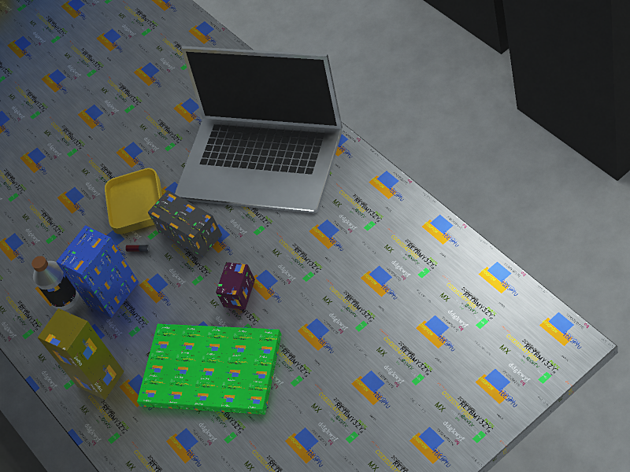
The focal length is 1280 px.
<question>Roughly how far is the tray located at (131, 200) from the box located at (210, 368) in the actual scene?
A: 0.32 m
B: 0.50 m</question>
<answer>B</answer>
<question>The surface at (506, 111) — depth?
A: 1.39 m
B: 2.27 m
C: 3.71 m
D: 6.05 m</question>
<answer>C</answer>
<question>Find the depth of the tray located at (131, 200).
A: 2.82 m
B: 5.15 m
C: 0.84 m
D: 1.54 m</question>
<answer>A</answer>
